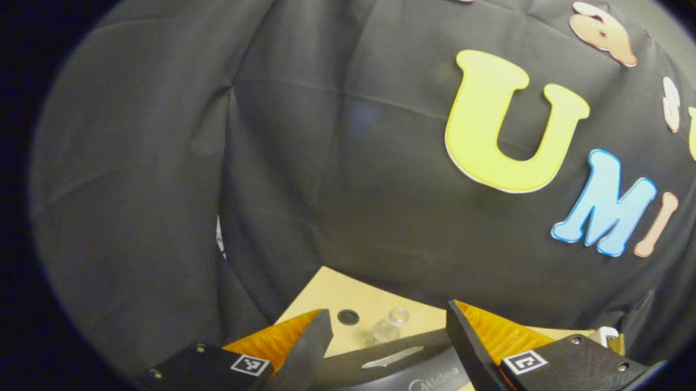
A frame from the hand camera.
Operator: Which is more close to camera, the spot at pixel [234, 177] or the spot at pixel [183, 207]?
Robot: The spot at pixel [183, 207] is in front.
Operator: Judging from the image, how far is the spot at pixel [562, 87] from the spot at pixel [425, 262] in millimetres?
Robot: The distance is about 637 mm.
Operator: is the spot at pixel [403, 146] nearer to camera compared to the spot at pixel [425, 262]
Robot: yes
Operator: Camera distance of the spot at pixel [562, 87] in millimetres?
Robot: Depth: 329 mm.
